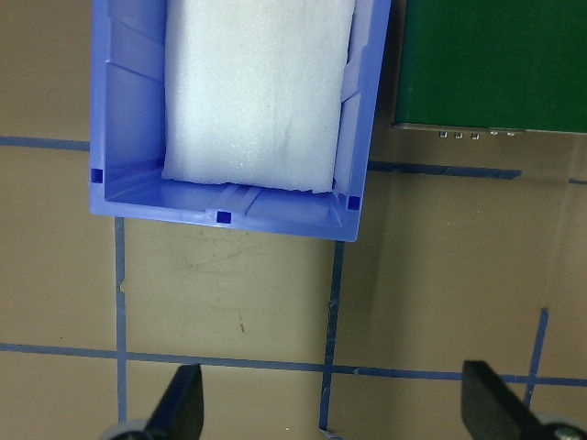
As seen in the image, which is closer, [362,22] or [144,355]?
[362,22]

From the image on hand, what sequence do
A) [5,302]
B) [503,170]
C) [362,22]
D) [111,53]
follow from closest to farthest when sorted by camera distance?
[111,53] < [362,22] < [503,170] < [5,302]

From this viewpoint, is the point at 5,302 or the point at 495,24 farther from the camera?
the point at 5,302

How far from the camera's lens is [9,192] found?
45.1 cm

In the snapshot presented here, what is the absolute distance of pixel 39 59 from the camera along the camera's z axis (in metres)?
0.423

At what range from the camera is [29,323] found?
0.482 m

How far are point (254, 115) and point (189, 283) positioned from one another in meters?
0.200

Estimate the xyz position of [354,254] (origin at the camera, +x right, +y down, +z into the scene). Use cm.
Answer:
(6.4, 3.6, 46.6)

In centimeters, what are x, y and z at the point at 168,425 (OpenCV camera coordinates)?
(-3.3, 5.3, 11.1)

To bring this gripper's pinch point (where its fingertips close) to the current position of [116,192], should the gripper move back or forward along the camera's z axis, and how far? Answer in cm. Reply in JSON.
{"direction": "forward", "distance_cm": 16.9}

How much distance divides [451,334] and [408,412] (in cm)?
11.0

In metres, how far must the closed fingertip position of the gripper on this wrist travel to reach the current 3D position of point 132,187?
0.260

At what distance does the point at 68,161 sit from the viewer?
444 millimetres

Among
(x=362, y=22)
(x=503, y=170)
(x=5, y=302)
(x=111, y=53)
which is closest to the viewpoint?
(x=111, y=53)

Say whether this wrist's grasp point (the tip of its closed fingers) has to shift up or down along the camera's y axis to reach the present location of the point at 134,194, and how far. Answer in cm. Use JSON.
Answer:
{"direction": "up", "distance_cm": 7.9}

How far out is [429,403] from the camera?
0.505 meters

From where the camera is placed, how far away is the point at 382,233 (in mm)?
461

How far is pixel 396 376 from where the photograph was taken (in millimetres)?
497

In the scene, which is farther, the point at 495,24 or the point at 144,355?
the point at 144,355

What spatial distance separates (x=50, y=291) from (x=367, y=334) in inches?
14.13

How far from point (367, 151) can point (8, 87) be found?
37.4 cm

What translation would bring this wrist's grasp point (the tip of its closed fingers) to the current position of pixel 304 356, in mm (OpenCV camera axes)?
(-2, 98, 331)

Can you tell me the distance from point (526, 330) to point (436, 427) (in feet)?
0.520

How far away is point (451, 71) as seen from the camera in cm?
35.7

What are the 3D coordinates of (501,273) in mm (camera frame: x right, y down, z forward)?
(227, 58, 471)

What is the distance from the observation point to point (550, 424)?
10.6cm

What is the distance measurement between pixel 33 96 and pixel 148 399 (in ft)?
1.171
